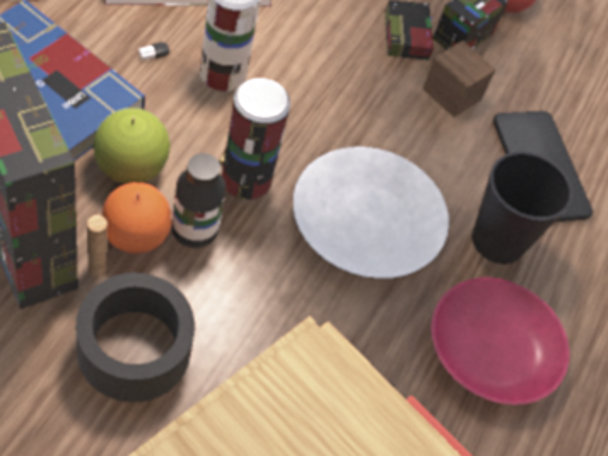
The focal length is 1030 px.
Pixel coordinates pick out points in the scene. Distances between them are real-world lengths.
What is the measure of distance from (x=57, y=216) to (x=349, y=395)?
319 millimetres

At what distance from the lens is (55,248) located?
0.88 meters

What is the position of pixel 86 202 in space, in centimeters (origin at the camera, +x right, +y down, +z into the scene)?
(-21.7, -2.5, 101.4)

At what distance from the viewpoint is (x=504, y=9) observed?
3.948 feet

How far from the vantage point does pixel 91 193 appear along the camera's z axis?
40.17 inches

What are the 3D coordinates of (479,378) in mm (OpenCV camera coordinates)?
(162, 139, 974)

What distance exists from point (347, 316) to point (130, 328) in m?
0.21

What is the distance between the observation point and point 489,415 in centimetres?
96.0

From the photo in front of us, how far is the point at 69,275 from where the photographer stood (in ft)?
3.05

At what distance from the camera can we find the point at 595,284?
1.06m

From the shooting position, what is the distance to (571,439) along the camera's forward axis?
3.154 ft

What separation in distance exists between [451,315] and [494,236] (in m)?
0.09

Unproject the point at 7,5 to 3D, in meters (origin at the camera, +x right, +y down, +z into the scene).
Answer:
(-0.336, -0.252, 1.141)

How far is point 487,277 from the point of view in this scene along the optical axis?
101.6cm

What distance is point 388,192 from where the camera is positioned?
1.08m
